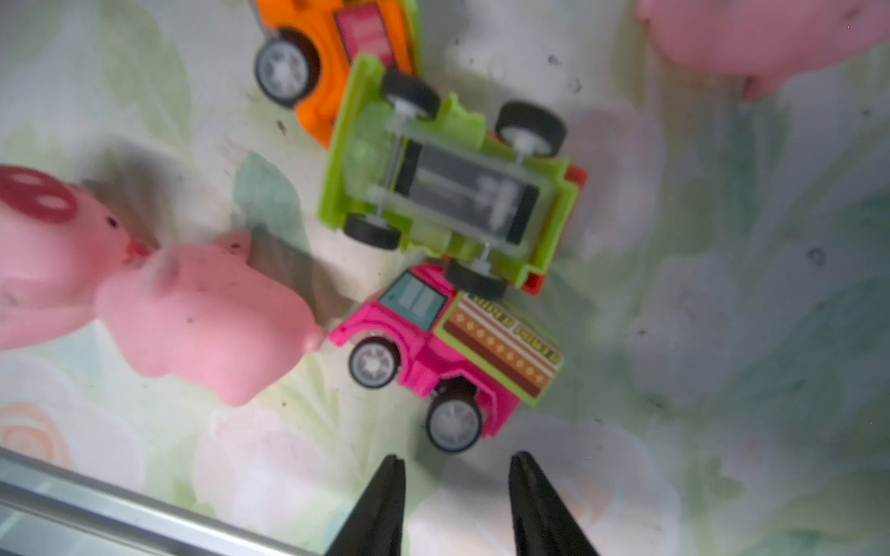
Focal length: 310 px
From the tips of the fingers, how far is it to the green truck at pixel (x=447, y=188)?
7.7 centimeters

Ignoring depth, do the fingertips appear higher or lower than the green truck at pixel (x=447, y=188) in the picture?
lower

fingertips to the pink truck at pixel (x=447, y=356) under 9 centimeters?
yep

